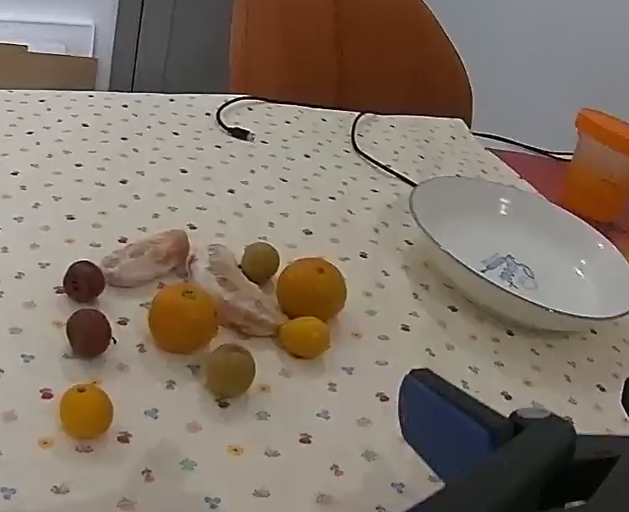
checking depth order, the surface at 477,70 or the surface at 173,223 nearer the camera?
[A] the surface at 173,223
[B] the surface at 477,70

A

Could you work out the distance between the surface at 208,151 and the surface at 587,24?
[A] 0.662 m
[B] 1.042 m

B

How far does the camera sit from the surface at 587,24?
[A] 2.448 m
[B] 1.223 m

B

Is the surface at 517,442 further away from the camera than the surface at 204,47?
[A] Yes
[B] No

B

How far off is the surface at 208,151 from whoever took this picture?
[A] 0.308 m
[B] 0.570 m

B

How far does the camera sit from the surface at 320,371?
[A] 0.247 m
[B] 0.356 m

B

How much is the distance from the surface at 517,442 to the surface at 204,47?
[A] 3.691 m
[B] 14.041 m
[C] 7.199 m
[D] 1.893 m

D

